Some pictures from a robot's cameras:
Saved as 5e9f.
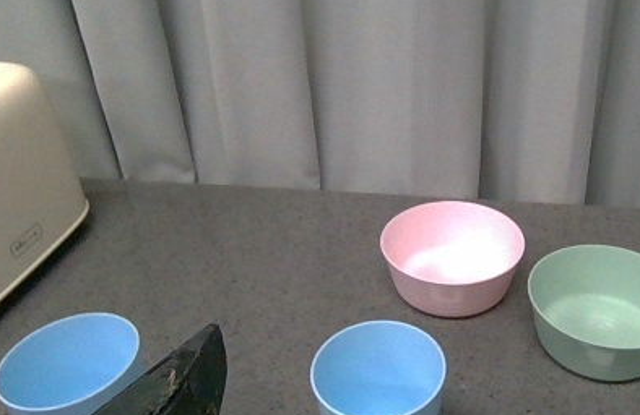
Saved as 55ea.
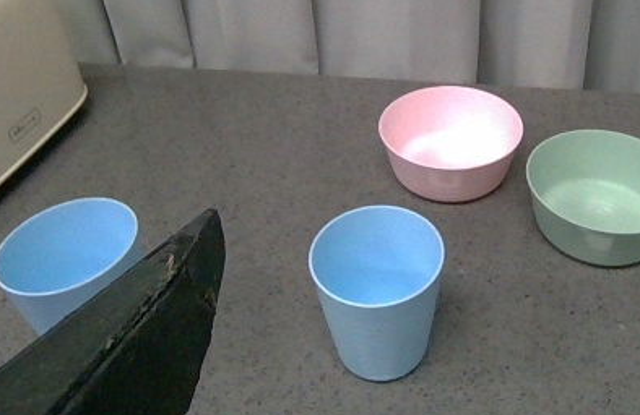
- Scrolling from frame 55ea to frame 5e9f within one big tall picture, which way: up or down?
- up
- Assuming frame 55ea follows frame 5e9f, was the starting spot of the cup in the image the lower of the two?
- yes
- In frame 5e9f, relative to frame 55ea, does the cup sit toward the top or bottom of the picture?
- bottom
